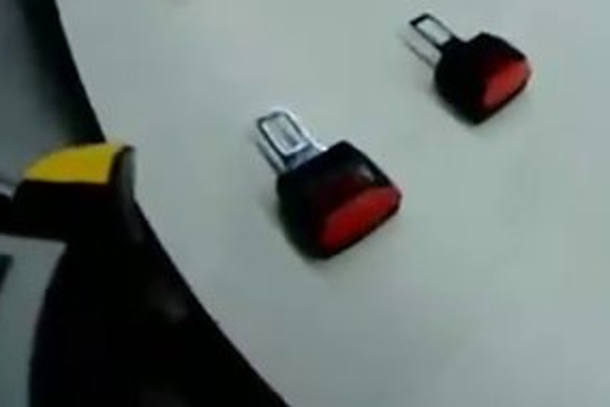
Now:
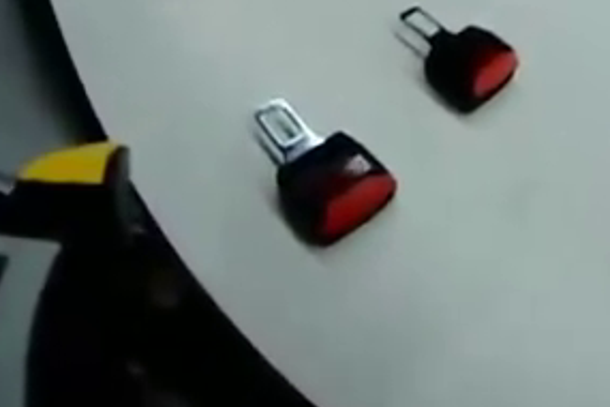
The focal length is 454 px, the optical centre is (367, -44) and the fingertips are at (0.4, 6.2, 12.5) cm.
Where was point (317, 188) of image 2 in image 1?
[319, 199]
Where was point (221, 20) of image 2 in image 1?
[228, 26]
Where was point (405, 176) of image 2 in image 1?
[410, 188]
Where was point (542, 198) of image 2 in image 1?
[553, 210]
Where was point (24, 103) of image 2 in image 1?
[28, 105]
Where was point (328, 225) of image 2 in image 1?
[329, 237]
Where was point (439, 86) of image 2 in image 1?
[449, 96]
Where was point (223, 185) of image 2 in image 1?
[223, 194]
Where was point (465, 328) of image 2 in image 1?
[468, 345]
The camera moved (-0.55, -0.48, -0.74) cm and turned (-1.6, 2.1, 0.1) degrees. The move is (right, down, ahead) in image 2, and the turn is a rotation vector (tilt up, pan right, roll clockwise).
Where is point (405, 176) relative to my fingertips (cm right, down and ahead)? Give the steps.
Match in image 1: (410, 188)
Lens distortion: too large to triangulate
Depth ≈ 23.7 cm
Right of the camera ≈ 2.2 cm
Down from the camera ≈ 12.6 cm
Offset = (right, down, depth) − fingertips = (2.2, 12.6, 23.7) − (0.4, 6.2, 12.5) = (1.8, 6.4, 11.2) cm
Between the fingers? no
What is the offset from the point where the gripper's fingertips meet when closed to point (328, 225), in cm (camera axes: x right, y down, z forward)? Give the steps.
Match in image 1: (329, 237)
Lens distortion: significant, but it mostly cancels in the depth
Without the rotation = (329, 237) rotated by (1.6, -2.1, -0.1) degrees = (313, 221)
Parallax in x = 313 − 328 = -15 px
Pixels from centre = 313 − 367 = -54 px
Depth = (focal length × move right − pixels from centre × move ahead) ÷ parallax = (454 × (-0.55) − (-54) × (-0.74)) ÷ (-15) = (-249.7 − 39.96) ÷ (-15) = -289.66 ÷ (-15) = 19.3 cm
Right of the camera ≈ -1.9 cm
Down from the camera ≈ 13.2 cm
Offset = (right, down, depth) − fingertips = (-1.9, 13.2, 19.3) − (0.4, 6.2, 12.5) = (-2.3, 7.0, 6.8) cm
Between the fingers? no
